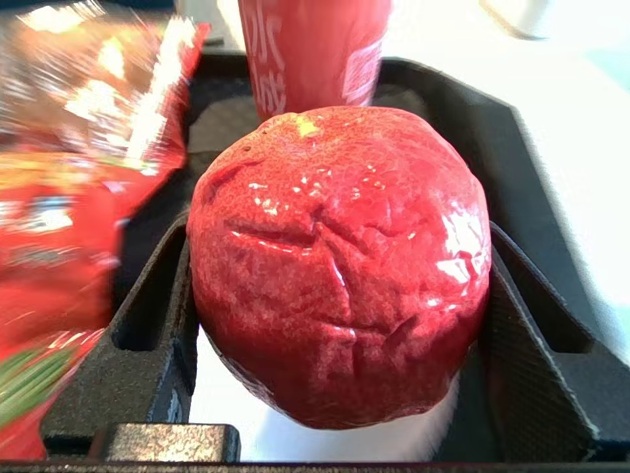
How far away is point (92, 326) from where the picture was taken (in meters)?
0.161

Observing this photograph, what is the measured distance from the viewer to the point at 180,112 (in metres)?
0.235

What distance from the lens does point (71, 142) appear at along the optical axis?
202 mm

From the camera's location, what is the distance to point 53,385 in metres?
0.143

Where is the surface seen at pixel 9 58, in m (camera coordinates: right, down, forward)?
(-0.155, -0.091, 0.207)

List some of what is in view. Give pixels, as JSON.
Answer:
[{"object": "black plastic tray", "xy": [507, 132]}, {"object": "small round red-orange ribbed fruit", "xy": [338, 263]}, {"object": "red can", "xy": [312, 53]}, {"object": "small white plate", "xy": [226, 414]}]

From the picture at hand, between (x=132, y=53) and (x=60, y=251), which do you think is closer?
(x=60, y=251)

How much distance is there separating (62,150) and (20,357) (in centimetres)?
10.5

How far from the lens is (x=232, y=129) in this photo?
265 mm

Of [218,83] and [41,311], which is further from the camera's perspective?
[218,83]

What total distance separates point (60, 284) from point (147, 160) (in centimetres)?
7.9

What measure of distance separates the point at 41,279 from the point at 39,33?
13.7 centimetres

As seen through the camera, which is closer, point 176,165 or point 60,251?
point 60,251

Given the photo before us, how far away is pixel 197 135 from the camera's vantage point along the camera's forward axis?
25.5 cm

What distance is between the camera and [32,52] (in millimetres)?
208

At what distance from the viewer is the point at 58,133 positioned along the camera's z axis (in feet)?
0.663

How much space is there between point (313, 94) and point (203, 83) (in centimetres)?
12.3

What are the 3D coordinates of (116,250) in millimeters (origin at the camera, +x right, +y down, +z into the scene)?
(-85, 6, 176)
